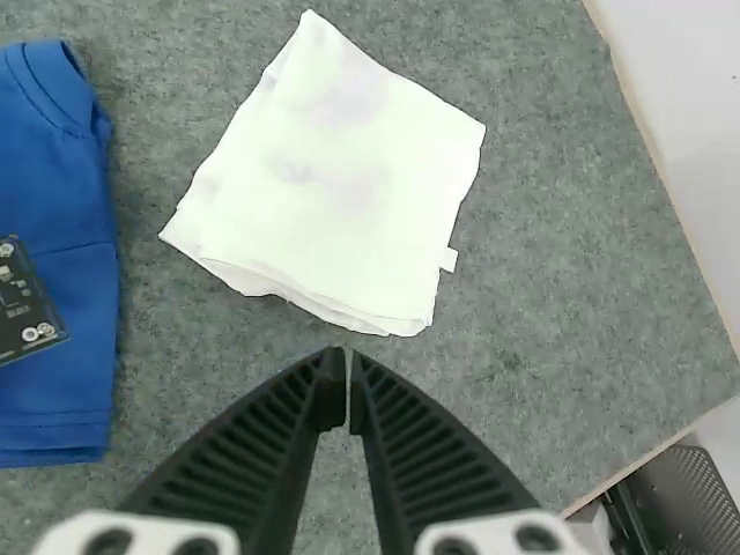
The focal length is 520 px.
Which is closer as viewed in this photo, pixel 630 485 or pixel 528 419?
pixel 528 419

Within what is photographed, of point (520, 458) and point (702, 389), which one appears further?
point (702, 389)

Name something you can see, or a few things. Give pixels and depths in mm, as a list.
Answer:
- folded white shirt [335, 184]: 307 mm

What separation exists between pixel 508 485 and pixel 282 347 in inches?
8.95

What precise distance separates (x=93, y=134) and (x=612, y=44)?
0.387 metres

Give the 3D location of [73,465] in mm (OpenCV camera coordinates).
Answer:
(-151, 92, 257)

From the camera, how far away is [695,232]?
0.423 metres

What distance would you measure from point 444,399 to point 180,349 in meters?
0.160

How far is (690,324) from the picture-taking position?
40.5cm

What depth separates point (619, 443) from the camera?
1.196ft

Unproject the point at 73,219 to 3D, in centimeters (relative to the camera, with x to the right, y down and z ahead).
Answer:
(-15.4, -3.0, 26.2)

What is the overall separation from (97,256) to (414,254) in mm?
170

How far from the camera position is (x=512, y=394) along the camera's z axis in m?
0.345

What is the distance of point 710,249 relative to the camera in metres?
0.418

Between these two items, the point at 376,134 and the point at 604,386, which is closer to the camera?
the point at 376,134

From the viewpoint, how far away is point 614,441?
363 mm

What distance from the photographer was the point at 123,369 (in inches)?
10.70

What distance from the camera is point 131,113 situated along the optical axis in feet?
0.969
